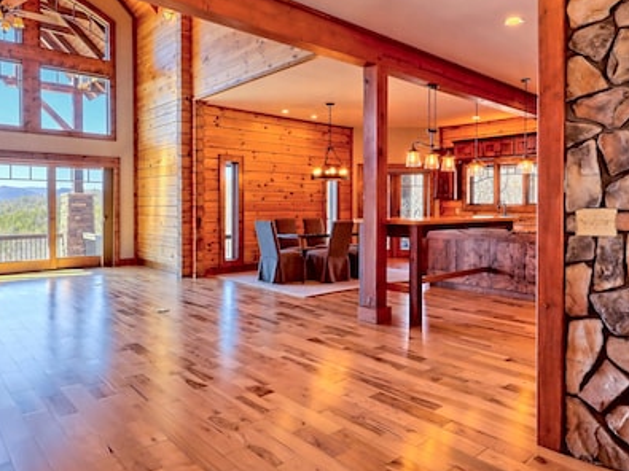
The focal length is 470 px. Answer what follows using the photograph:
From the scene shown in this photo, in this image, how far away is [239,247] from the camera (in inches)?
354

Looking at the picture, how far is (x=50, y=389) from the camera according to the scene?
311cm

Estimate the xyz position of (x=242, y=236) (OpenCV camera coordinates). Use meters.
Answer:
(-1.34, 0.00, 8.99)

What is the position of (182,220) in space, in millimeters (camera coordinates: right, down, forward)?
(-2239, -276, 8126)

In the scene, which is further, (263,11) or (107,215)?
(107,215)

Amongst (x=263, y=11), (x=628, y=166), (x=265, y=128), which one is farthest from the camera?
(x=265, y=128)

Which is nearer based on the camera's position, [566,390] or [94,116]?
[566,390]

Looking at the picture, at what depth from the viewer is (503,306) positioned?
526 centimetres

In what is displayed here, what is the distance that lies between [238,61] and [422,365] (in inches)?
201

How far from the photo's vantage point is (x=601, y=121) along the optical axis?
6.50 ft

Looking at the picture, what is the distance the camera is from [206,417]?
8.67ft

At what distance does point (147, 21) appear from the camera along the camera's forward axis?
9149 millimetres

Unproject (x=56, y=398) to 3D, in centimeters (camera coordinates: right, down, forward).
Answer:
(-154, 97, 295)

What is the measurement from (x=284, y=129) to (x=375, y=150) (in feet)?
17.1

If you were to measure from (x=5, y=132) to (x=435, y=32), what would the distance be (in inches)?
298

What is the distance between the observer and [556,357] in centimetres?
216

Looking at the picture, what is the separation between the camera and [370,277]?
468 cm

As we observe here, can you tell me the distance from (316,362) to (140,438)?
1401 millimetres

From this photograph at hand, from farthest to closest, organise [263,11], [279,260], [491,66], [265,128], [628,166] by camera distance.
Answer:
[265,128] > [279,260] > [491,66] > [263,11] > [628,166]

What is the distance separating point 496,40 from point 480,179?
5.44 metres

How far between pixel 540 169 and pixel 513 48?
3.51 meters

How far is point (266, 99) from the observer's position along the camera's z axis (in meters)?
7.82

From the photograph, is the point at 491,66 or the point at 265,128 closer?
the point at 491,66
